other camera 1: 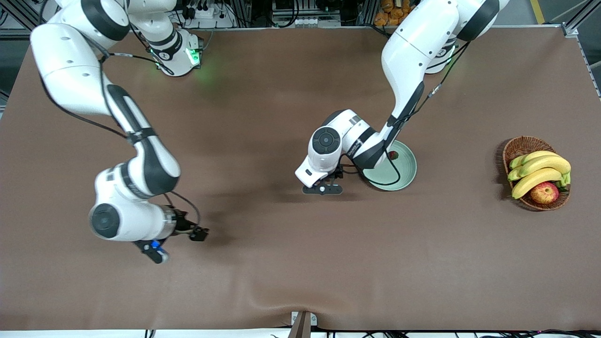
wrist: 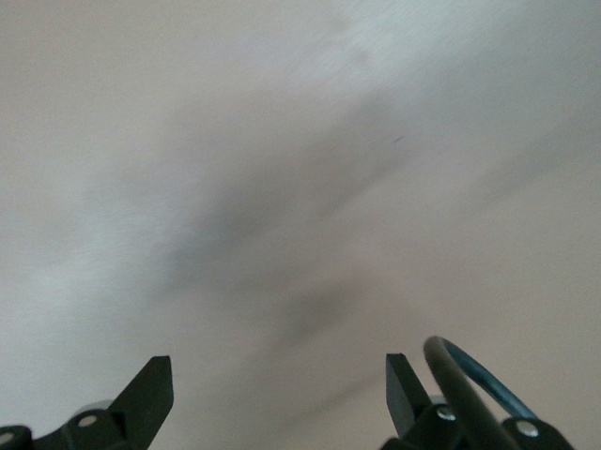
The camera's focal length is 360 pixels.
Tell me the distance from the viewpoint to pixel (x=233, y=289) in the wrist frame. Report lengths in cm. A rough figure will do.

about 27 centimeters

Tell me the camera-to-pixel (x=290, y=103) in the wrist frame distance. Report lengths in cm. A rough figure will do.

about 22 centimeters

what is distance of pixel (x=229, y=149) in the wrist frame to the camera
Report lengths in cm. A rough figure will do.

about 23 centimeters

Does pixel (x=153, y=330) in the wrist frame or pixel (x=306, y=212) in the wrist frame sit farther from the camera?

pixel (x=153, y=330) in the wrist frame

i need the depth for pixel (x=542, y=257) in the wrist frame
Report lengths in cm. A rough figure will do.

about 25 centimeters

